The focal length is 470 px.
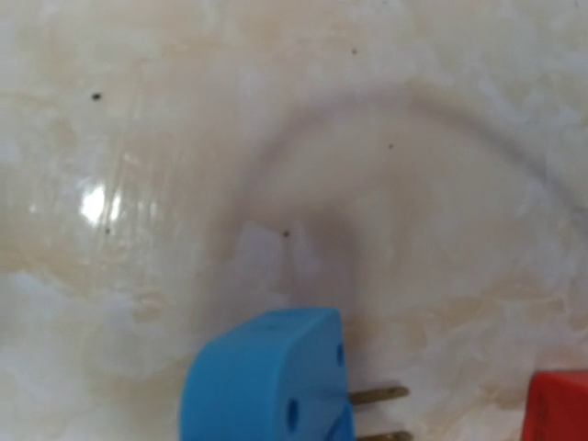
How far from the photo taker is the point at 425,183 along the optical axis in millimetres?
131

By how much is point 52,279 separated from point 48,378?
0.082ft

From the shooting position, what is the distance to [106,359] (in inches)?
4.35

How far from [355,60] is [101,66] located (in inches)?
2.73

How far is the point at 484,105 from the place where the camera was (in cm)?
13.7

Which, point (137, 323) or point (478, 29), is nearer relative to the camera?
point (137, 323)

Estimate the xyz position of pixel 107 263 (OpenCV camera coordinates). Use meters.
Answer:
(-0.045, 0.011, 0.112)

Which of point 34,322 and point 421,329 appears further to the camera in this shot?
point 421,329

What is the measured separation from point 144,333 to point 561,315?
12.9cm

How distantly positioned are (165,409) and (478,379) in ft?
0.297

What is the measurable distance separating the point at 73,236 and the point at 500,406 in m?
0.133

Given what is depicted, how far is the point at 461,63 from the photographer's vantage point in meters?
0.136

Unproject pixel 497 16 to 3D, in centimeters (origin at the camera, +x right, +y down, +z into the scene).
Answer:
(6.9, -6.8, 14.0)

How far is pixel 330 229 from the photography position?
12.4 centimetres

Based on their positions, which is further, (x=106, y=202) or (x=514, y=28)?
(x=514, y=28)

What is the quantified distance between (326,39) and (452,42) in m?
0.041

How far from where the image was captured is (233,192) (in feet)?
0.392

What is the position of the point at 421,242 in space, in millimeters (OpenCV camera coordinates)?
(37, 6, 130)

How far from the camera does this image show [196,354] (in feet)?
0.378

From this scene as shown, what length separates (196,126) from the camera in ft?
0.388

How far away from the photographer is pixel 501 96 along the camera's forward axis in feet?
0.455
